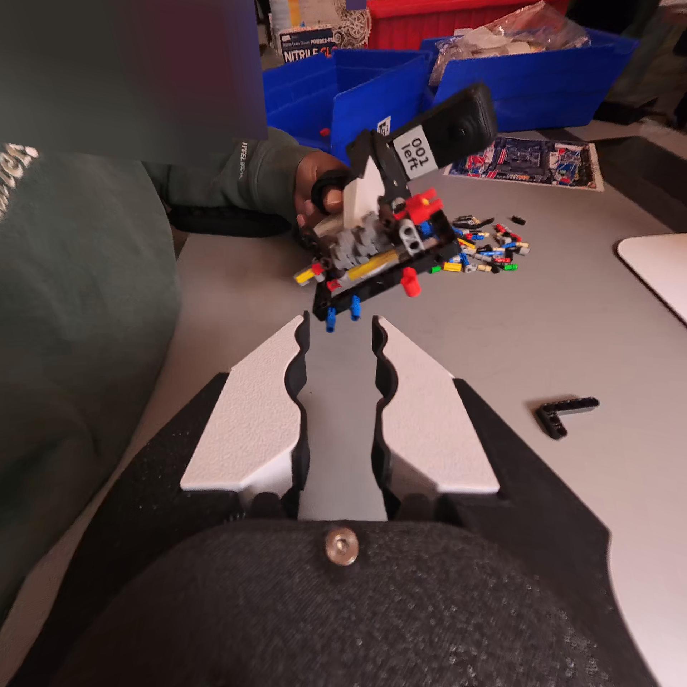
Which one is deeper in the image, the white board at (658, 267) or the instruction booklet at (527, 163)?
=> The instruction booklet.
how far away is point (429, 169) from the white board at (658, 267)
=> 23.8 cm.
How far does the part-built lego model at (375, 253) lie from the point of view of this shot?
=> 16.1 cm.
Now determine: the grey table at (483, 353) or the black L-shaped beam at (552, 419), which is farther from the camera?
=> The grey table.
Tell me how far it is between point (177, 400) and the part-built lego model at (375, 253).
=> 18.8 cm.
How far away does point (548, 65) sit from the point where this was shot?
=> 43.4 cm.
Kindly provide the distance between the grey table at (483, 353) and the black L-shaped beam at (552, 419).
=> 6.5 cm.
